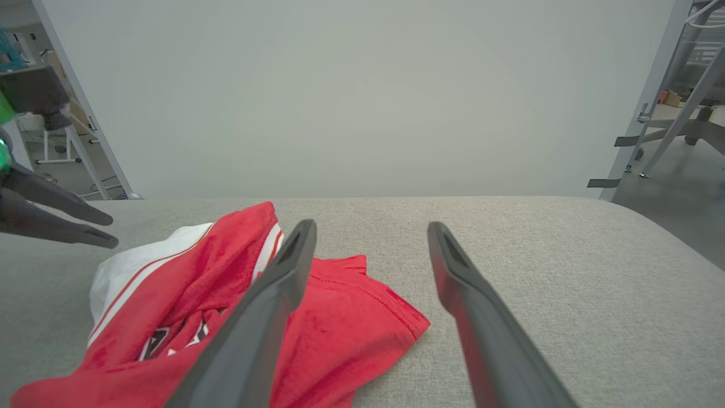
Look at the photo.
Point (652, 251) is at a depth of 29.4 cm.
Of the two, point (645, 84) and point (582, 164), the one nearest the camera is point (645, 84).
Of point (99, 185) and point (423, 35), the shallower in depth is point (423, 35).
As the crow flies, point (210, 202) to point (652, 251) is 57.8 cm.
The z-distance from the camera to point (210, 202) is 43.7 cm.
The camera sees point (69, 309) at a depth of 24.5 cm.
